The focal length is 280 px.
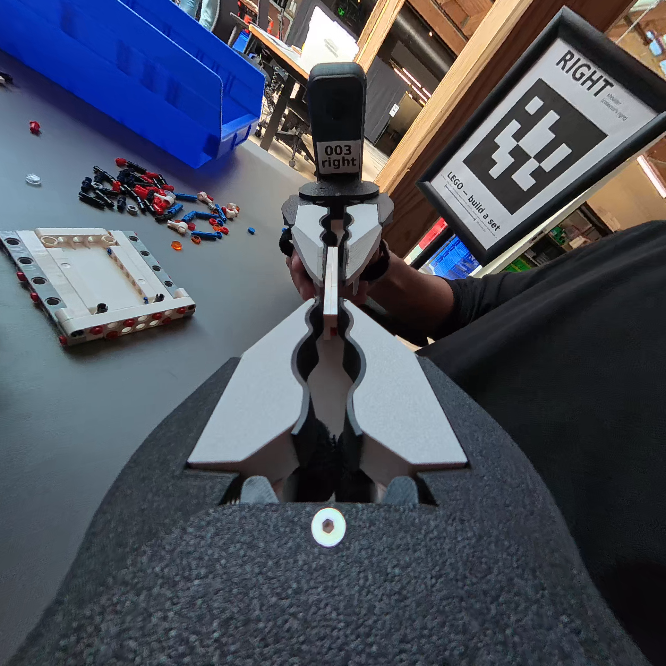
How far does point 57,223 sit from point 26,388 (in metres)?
0.129

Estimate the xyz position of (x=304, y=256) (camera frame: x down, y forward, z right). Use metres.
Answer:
(-0.049, 0.181, -0.019)

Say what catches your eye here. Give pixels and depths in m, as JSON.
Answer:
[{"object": "red pin", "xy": [35, 128], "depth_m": 0.232}, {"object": "blue bin", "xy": [126, 72], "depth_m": 0.279}, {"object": "flat white brick beam", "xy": [330, 288], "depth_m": 0.140}]

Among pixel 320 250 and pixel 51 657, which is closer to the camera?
pixel 51 657

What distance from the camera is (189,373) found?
0.596ft

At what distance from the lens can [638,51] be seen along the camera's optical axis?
2944 mm

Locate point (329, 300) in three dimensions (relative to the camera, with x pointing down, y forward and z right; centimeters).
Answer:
(-1.6, 13.4, -0.2)

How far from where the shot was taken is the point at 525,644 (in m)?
0.038

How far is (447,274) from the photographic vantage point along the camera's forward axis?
3.373 metres

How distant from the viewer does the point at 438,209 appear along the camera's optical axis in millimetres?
599

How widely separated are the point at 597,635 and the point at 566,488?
231 mm

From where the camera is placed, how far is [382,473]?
0.070 meters

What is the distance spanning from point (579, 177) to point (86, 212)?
64.6 cm

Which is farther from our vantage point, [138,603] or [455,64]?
[455,64]

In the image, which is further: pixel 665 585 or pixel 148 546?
pixel 665 585

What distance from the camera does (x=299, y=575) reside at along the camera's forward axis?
4.4cm

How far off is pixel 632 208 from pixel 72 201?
6257 mm

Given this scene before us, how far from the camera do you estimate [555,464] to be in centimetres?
22.3
